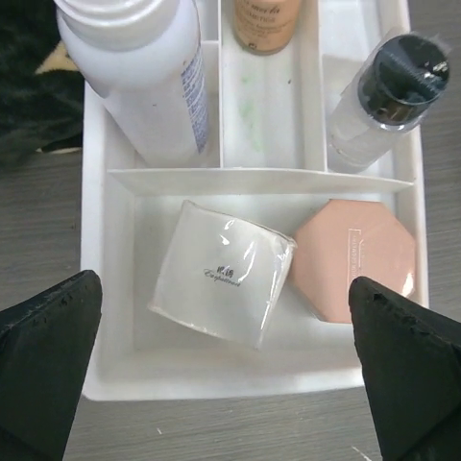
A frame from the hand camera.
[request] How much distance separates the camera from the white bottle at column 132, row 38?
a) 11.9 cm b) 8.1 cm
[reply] a) 11.9 cm
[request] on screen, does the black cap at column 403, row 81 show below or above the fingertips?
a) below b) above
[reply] b) above
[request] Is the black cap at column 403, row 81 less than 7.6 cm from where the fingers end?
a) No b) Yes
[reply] a) No
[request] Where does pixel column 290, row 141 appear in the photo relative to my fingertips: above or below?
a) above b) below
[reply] a) above
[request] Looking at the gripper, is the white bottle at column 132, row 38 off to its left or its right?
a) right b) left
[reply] b) left
